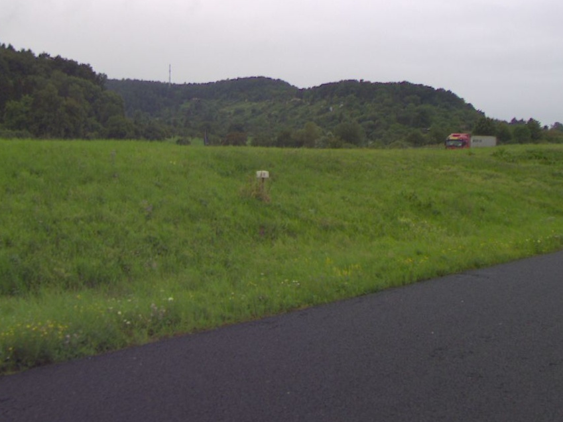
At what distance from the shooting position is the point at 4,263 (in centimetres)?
824

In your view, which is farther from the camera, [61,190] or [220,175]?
[220,175]

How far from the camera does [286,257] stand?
11.2m

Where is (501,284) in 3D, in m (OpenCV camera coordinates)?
(2.72, 0.88, 9.35)

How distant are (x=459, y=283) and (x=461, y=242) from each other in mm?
4827

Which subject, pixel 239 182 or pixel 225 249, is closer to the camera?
pixel 225 249

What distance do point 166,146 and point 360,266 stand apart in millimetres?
11528

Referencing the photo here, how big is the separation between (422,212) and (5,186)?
10763 mm

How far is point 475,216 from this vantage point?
63.5 ft

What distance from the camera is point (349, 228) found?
14.9 meters

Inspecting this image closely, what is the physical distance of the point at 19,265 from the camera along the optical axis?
8387 mm

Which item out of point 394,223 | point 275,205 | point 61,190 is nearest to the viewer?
point 61,190

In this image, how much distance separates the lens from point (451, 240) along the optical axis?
14794 millimetres

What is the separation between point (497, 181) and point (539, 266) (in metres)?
15.8

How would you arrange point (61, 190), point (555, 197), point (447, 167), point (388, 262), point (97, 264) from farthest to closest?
point (447, 167)
point (555, 197)
point (61, 190)
point (388, 262)
point (97, 264)

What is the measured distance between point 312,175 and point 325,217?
17.5 ft

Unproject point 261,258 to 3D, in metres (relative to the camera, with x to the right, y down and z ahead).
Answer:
(-0.35, 0.72, 10.82)

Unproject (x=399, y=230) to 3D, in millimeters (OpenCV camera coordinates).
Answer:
(2551, 386, 15875)

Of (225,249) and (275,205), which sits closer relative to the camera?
(225,249)

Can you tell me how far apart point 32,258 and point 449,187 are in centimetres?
1774

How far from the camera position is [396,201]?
18246 millimetres

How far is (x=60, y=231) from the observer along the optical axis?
9782 millimetres

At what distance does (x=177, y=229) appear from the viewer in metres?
11.4
